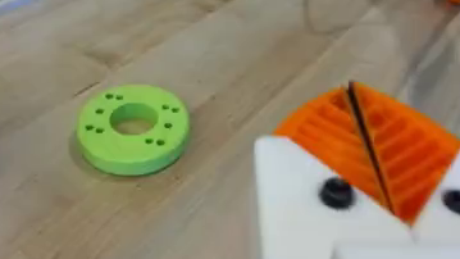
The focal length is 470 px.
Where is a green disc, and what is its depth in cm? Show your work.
Pixel: (126, 154)
Endpoints: (77, 130), (188, 130)
Size in pixels = 188 − 77 = 111 px
Physical size ≈ 8.5 cm
Distance from the camera = focal length × physical size ÷ size in pixels = 470 × 8.5 ÷ 111 = 36.0 cm
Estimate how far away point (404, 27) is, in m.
0.555
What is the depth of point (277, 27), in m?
0.532
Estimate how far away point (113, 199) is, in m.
0.335
